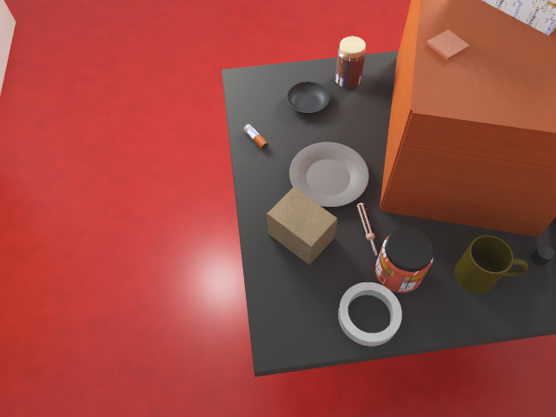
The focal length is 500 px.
Q: From where this photo was taken, how far away is the jar seen at (404, 259)?
A: 79.8 cm
Q: At what distance from the camera does the mug seen at (488, 259) appear?
A: 88.8 cm
Q: The bowl seen at (307, 97) or the surface at (407, 204): which one is farther away from the camera?
A: the bowl seen at (307, 97)
Q: What depth would a depth sensor at the camera report for the cap seen at (542, 255)?
A: 87.9 cm
Q: Which is closer: the surface at (525, 72), the surface at (216, 218)?
A: the surface at (525, 72)
Q: does the surface at (343, 207) exceed 160 cm in distance from the camera
A: no
Q: How do the surface at (221, 340) and the surface at (164, 37) compare, which is closer to the camera?
A: the surface at (221, 340)
